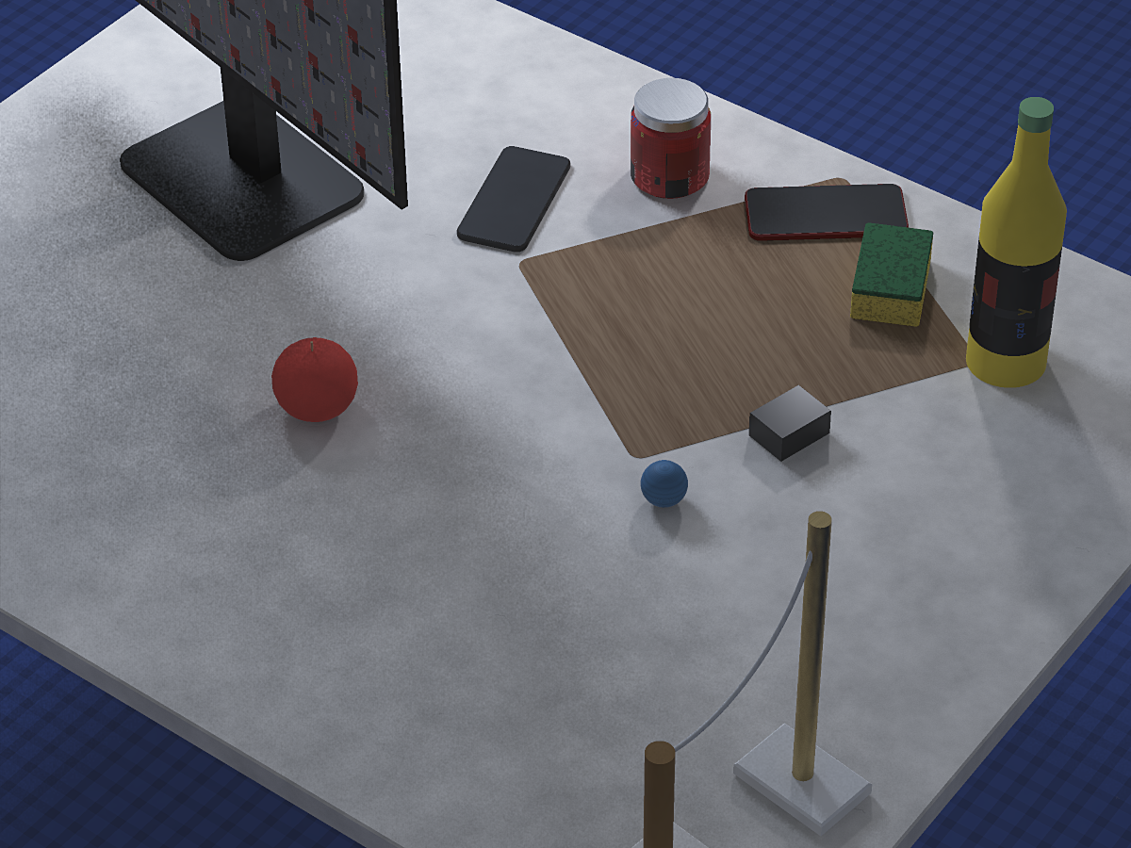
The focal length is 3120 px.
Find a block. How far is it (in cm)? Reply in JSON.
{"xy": [790, 423], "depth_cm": 284.4}
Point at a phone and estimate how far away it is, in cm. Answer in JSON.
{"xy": [514, 199], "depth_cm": 311.5}
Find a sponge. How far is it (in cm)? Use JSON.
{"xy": [892, 274], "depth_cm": 297.9}
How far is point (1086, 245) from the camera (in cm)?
413.5
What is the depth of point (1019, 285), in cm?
283.2
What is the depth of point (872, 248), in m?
3.008
